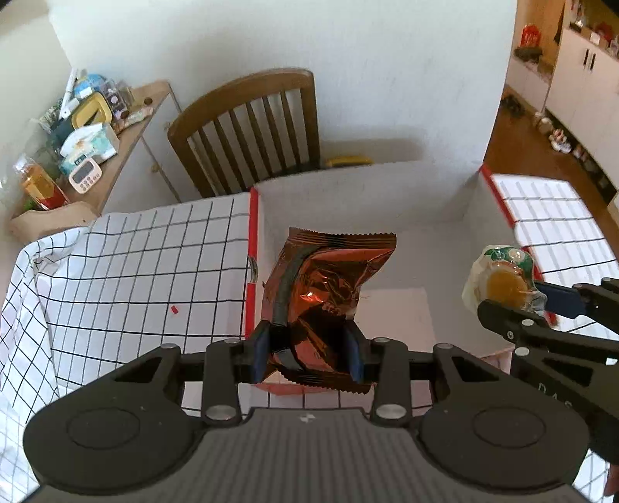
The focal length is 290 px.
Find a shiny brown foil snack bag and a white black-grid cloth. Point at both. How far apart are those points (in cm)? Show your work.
Shiny brown foil snack bag: pixel (317, 278), depth ≈ 13.5 cm
White black-grid cloth: pixel (546, 198), depth ≈ 37.9 cm
Offset in the image plane ≈ 44.3 cm
Depth offset = 37.9 − 13.5 = 24.4 cm
Straight-line distance = √(offset in the image plane² + depth offset²) = √(44.3² + 24.4²) = 50.6 cm
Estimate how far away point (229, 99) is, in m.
0.70
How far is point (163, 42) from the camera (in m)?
0.66
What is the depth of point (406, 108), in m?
0.96
